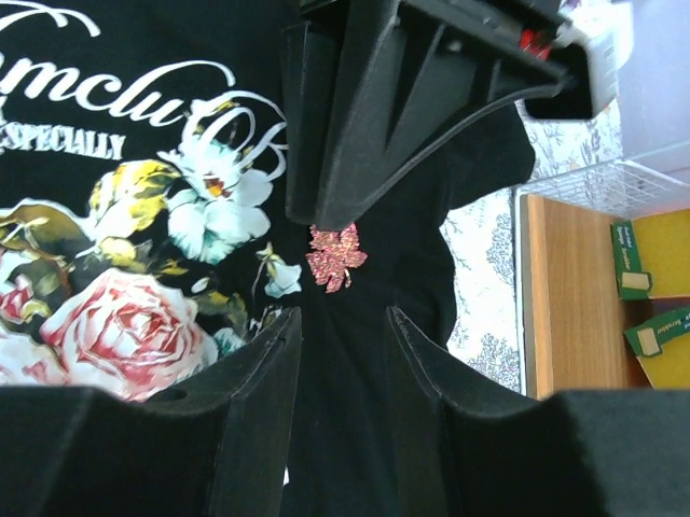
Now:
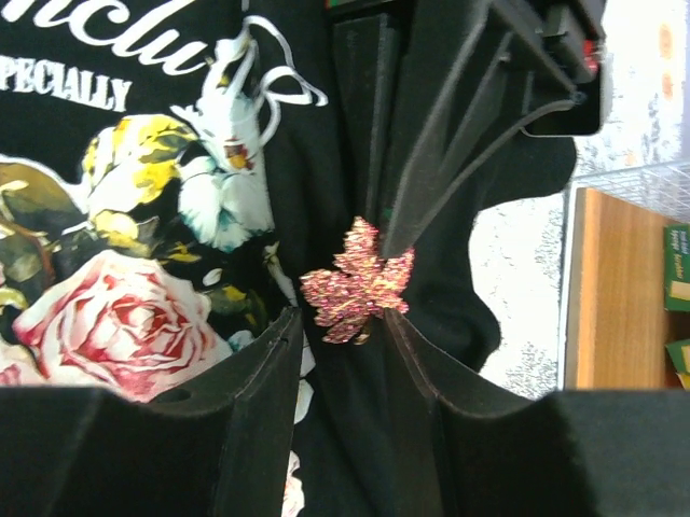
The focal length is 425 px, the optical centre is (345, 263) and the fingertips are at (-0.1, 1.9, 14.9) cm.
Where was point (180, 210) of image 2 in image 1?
[170, 234]
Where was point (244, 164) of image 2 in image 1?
[220, 192]
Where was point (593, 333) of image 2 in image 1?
[548, 322]
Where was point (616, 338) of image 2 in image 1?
[571, 327]
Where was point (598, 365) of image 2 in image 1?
[556, 351]
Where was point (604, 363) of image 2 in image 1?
[562, 349]
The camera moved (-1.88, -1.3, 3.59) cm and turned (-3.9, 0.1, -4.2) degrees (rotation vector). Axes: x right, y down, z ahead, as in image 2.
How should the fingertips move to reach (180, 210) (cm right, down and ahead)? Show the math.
Match in image 1: (170, 234)
Lens distortion: small
Corrected for the turn = (170, 234) rotated by (3.9, -0.1, 4.2) degrees = (171, 192)
Shift in y = 192 − 210 = -18 px
Pixels from centre = 192 − 263 = -71 px
Depth = (focal length × move down − pixels from centre × move ahead) ÷ shift = (425 × (-1.3) − (-71) × 3.59) ÷ (-18) = (-552.5 − (-254.89)) ÷ (-18) = -297.61 ÷ (-18) = 16.5 cm
Right of the camera = (x − centre x) × depth ÷ focal length = (180 − 345) × 16.5 ÷ 425 = -6.4 cm
Down from the camera = (y − centre y) × depth ÷ focal length = (210 − 263) × 16.5 ÷ 425 = -2.1 cm
From the fingertips = (right, down, depth) − fingertips = (-6.4, -2.1, 16.5) − (-0.1, 1.9, 14.9) = (-6.3, -4.0, 1.6) cm
Would the fingertips close on that exact spot? no
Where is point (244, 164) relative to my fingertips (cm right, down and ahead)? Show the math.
Match in image 1: (220, 192)
Lens distortion: small
Corrected for the turn = (220, 192) rotated by (3.9, -0.1, 4.2) degrees = (224, 153)
Shift in x = 224 − 244 = -20 px
Pixels from centre = 224 − 345 = -121 px
Depth = (focal length × move right − pixels from centre × move ahead) ÷ shift = (425 × (-1.88) − (-121) × 3.59) ÷ (-20) = (-799 − (-434.39)) ÷ (-20) = -364.61 ÷ (-20) = 18.2 cm
Right of the camera = (x − centre x) × depth ÷ focal length = (244 − 345) × 18.2 ÷ 425 = -4.3 cm
Down from the camera = (y − centre y) × depth ÷ focal length = (164 − 263) × 18.2 ÷ 425 = -4.2 cm
From the fingertips = (right, down, depth) − fingertips = (-4.3, -4.2, 18.2) − (-0.1, 1.9, 14.9) = (-4.2, -6.1, 3.3) cm
Would the fingertips close on that exact spot? no
